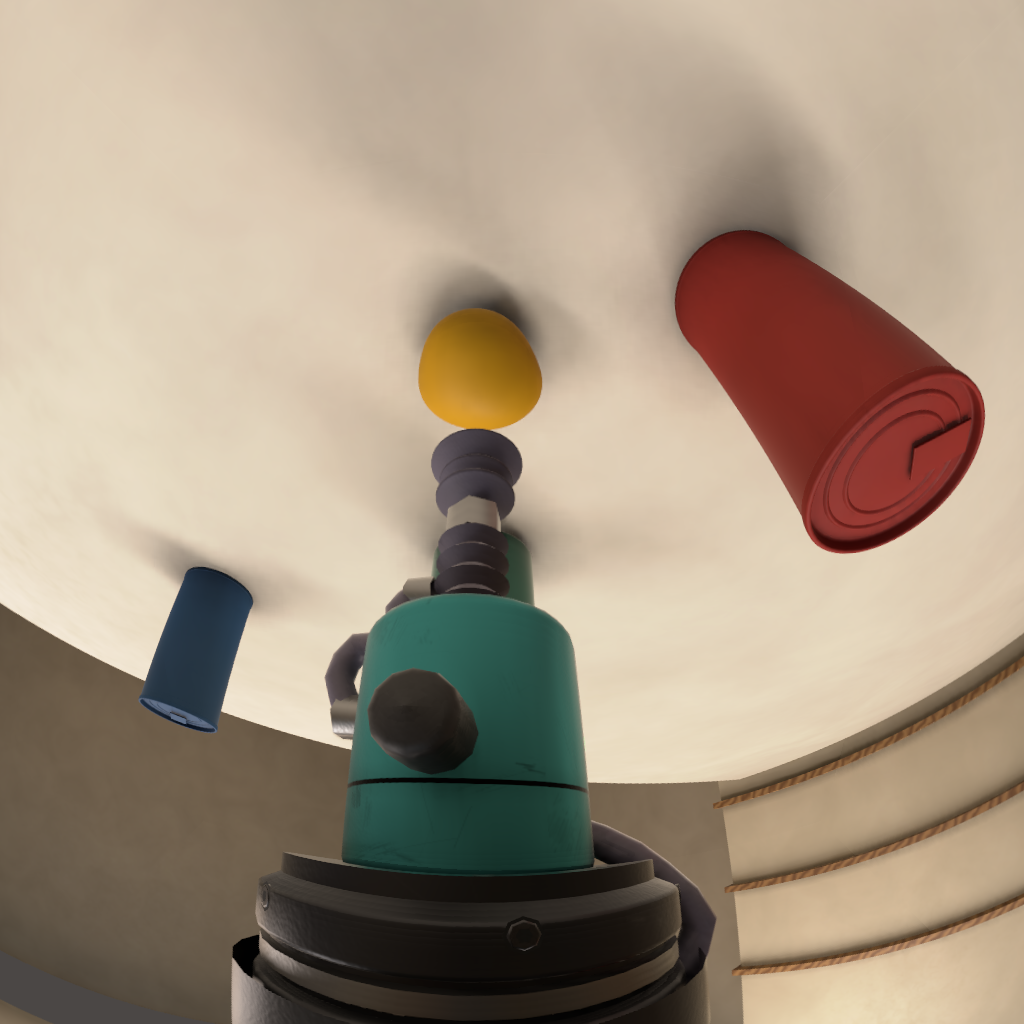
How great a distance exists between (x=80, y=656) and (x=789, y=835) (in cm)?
492.8

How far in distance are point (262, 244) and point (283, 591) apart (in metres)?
0.27

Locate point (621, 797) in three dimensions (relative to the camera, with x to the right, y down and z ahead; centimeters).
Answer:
(79.0, 205.9, 278.9)

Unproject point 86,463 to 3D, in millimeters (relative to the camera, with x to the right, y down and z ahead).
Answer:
(-307, -35, 228)

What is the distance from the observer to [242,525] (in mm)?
278

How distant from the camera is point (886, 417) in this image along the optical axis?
0.08 meters

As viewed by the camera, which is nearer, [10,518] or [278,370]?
[278,370]

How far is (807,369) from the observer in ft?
0.32

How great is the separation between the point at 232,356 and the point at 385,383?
0.08 meters

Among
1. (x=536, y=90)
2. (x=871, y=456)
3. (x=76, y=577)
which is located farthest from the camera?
(x=76, y=577)

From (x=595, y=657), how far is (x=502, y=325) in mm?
351

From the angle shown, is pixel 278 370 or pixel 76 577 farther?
pixel 76 577

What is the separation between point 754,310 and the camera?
0.12 m

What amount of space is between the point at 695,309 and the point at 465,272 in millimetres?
94

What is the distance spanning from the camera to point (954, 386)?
0.245 ft

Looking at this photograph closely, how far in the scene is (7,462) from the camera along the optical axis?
21.6cm

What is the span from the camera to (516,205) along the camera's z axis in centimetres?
14.9

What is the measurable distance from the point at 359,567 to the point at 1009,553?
79.5 cm

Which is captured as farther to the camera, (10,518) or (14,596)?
(14,596)

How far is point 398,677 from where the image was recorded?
2.02 inches

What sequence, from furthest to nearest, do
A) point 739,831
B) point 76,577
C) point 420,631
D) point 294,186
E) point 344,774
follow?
point 344,774 > point 739,831 > point 76,577 > point 294,186 > point 420,631

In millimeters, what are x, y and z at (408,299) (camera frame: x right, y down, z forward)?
(-44, -90, 177)

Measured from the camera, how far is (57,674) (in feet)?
7.35
